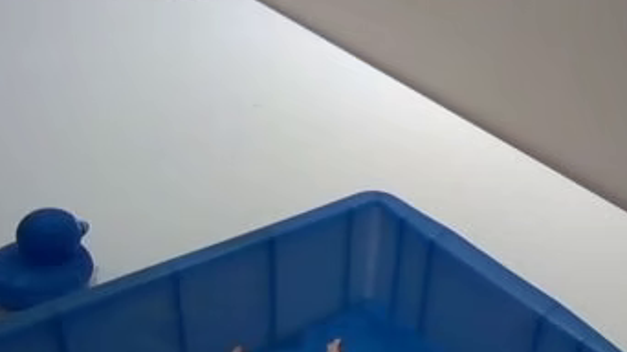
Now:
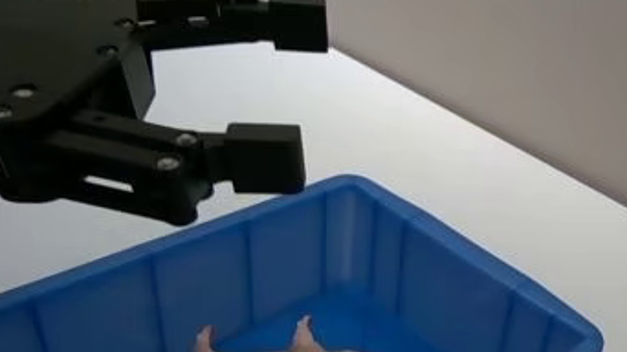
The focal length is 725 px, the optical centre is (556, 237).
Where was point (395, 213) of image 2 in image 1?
[421, 232]
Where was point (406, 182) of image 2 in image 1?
[428, 195]
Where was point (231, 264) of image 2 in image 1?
[255, 281]
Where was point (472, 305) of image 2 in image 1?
[497, 327]
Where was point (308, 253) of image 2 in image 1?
[332, 270]
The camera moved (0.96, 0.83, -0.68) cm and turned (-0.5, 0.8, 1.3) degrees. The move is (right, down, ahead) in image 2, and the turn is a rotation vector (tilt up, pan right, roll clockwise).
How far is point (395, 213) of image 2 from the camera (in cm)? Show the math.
In image 1: (421, 232)
Lens distortion: small
Without the rotation = (421, 232) rotated by (0.5, -0.8, -1.3) degrees = (410, 229)
Shift in y = 229 - 213 = 16 px
Pixels from centre = 229 - 237 = -8 px
Depth = (focal length × move down - pixels from centre × move ahead) / shift = (725 × 0.83 - (-8) × (-0.68)) / 16 = (601.75 - 5.44) / 16 = 596.31 / 16 = 37.3 cm
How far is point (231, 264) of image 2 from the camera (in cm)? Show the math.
In image 1: (255, 281)
Lens distortion: small
Without the rotation = (255, 281) rotated by (0.5, -0.8, -1.3) degrees = (244, 282)
Shift in y = 282 - 264 = 18 px
Pixels from centre = 282 - 237 = 45 px
Depth = (focal length × move down - pixels from centre × move ahead) / shift = (725 × 0.83 - 45 × (-0.68)) / 18 = (601.75 - (-30.6)) / 18 = 632.35 / 18 = 35.1 cm
